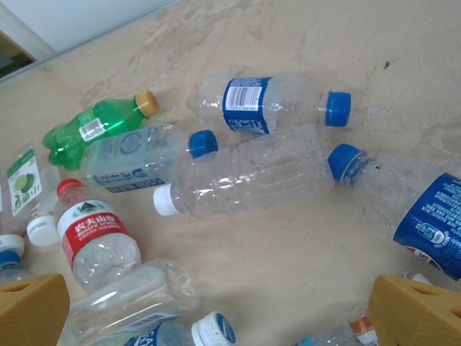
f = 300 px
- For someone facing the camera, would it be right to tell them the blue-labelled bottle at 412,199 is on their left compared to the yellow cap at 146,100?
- yes
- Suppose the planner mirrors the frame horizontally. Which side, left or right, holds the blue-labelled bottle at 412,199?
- left
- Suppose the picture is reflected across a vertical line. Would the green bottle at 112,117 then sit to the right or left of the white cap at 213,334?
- right
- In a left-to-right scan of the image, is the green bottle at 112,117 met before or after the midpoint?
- before
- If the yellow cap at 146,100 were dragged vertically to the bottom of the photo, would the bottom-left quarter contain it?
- yes
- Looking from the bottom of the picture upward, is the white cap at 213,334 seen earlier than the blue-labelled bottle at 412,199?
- yes
